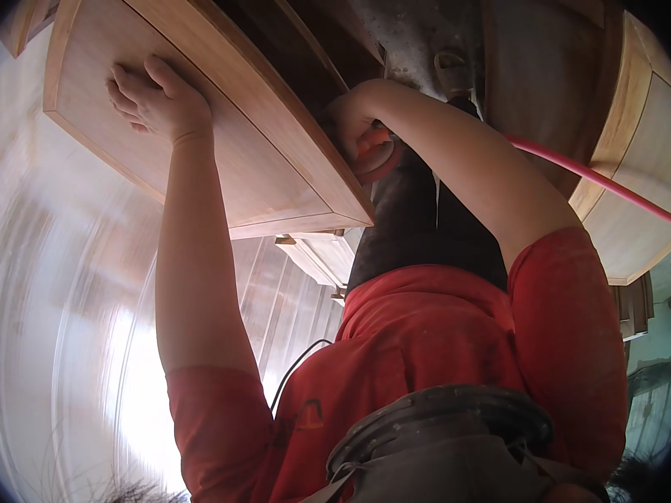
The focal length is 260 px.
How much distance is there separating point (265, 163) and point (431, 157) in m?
0.193

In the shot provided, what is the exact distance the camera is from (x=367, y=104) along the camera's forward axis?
233mm

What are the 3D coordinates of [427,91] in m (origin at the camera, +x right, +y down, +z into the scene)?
(0.323, -0.553, 0.725)

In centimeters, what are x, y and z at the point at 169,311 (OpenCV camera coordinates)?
(-13.6, 4.9, 17.7)

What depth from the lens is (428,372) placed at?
0.597ft

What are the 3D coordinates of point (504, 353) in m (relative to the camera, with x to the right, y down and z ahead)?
(0.133, 0.079, 0.158)

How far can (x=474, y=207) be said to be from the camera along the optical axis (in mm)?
209

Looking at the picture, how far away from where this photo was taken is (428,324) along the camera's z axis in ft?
0.689

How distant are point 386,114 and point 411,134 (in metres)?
0.032

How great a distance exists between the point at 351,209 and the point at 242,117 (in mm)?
189

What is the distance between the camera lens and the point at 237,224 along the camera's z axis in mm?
467

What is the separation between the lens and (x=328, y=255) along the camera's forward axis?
0.862 m

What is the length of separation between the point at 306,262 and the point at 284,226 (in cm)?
48.9

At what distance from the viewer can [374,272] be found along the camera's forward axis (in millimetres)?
506

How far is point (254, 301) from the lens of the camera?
1026 mm

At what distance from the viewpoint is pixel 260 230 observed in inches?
18.90
